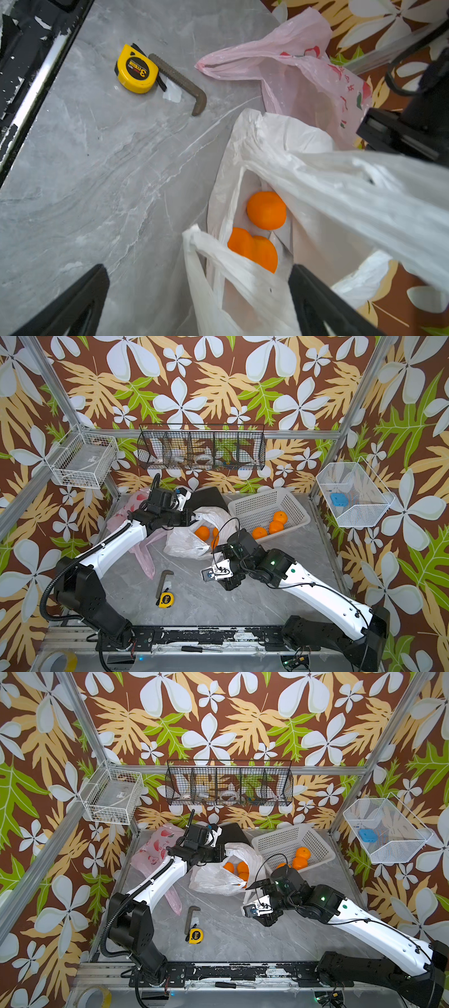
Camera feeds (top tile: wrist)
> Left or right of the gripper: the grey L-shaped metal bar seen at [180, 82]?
To bring the tool in line with the grey L-shaped metal bar seen at [180, 82], nudge it left.
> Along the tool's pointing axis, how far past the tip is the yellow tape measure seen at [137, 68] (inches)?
In the gripper's forward direction, the gap from the tips to the yellow tape measure seen at [137, 68] measures 10 in.
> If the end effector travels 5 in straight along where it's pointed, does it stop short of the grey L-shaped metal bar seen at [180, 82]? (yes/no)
yes
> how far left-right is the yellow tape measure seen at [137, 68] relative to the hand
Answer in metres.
The horizontal offset in the image from the tool tip to the yellow tape measure seen at [137, 68] is 0.09 m to the left.
